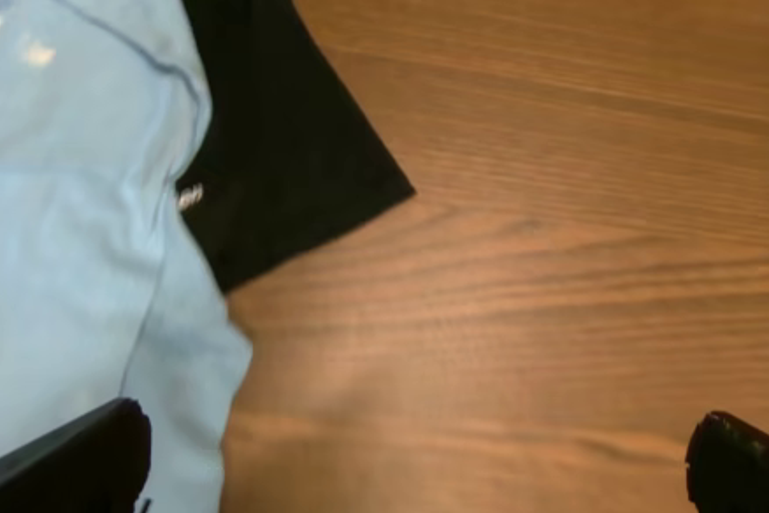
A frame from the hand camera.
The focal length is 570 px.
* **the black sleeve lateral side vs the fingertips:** Left
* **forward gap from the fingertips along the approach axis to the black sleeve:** 24 centimeters
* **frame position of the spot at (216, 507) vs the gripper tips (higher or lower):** Lower
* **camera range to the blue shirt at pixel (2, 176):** 25 centimeters
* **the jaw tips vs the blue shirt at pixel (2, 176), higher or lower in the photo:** Lower
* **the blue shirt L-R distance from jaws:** 19 centimeters to the left
